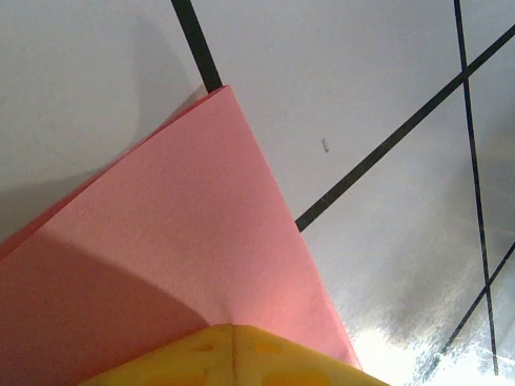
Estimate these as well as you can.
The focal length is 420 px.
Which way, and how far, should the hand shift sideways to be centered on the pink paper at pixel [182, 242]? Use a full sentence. Seen from the wrist camera, the pink paper at pixel [182, 242] is offset from the fingertips by 0.9 cm left.
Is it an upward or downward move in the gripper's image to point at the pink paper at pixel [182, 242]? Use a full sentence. For pointing at the pink paper at pixel [182, 242], the required shift in the wrist image is up.
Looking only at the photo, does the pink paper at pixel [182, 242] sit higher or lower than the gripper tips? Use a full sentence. The pink paper at pixel [182, 242] is higher in the photo.
